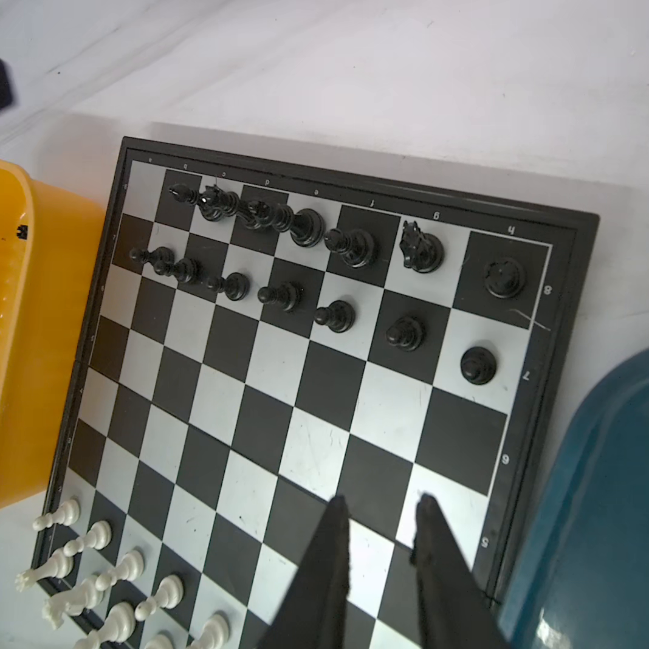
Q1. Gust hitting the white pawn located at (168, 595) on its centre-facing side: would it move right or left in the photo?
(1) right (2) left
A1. (2) left

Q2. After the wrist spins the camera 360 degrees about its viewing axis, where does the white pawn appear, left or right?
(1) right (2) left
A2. (2) left

